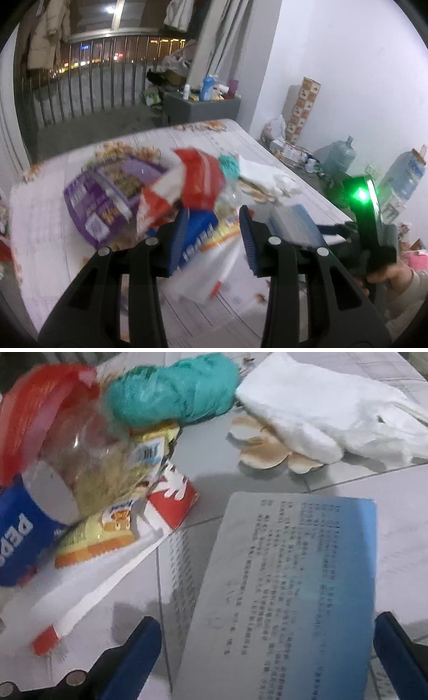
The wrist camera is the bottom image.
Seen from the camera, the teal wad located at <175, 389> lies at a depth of 18.8 cm.
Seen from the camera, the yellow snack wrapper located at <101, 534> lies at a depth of 17.4 cm.
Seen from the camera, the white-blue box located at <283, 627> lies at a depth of 9.6 cm.
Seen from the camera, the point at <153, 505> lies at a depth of 18.7 cm.
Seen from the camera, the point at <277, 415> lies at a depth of 16.9 cm.
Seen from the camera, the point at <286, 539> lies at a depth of 11.4 cm.
